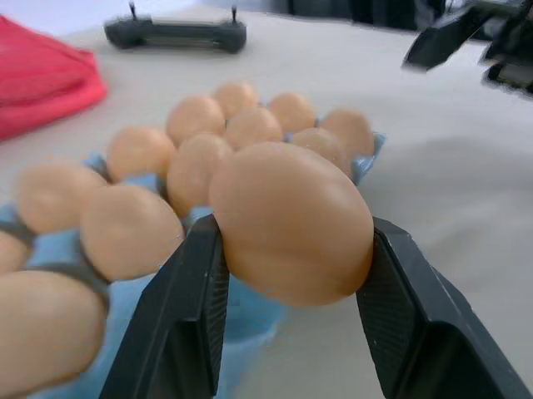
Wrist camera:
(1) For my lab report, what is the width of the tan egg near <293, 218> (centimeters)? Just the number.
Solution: 3.7
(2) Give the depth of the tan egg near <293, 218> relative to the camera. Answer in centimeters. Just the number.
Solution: 7.8
